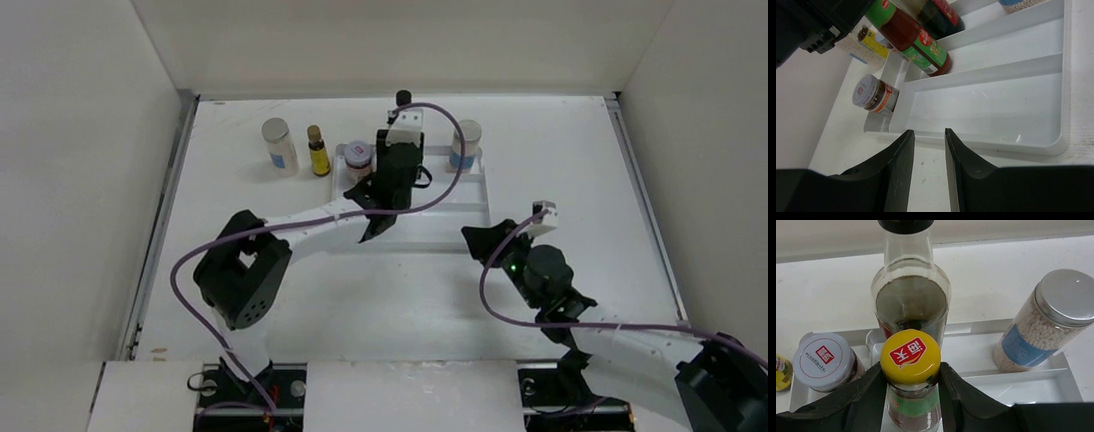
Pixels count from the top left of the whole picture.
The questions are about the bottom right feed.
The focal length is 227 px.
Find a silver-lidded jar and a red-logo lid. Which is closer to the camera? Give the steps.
Silver-lidded jar: pixel (1054, 325), depth ≈ 20.2 cm
Red-logo lid: pixel (825, 362), depth ≈ 23.3 cm
Comparison: 20.2 < 23.3
Closer: silver-lidded jar
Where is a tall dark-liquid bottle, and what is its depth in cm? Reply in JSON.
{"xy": [910, 292], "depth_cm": 16.2}
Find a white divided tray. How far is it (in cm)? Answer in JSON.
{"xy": [1039, 379], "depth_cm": 31.5}
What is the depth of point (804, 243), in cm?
44.3
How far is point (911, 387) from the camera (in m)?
0.125
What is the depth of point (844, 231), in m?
0.428
